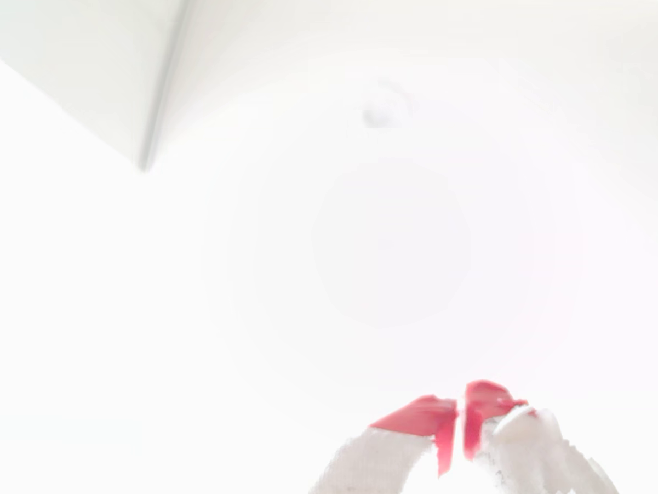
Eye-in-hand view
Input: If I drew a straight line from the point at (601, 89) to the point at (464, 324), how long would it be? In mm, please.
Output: 91 mm
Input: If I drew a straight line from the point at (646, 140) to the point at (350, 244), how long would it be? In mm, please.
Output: 104 mm
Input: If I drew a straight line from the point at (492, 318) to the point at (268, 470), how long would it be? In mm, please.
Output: 88 mm
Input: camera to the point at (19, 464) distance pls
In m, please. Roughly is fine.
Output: 0.26 m
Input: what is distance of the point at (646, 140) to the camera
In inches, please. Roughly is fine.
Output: 8 in
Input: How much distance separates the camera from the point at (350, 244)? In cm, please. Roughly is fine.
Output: 21 cm
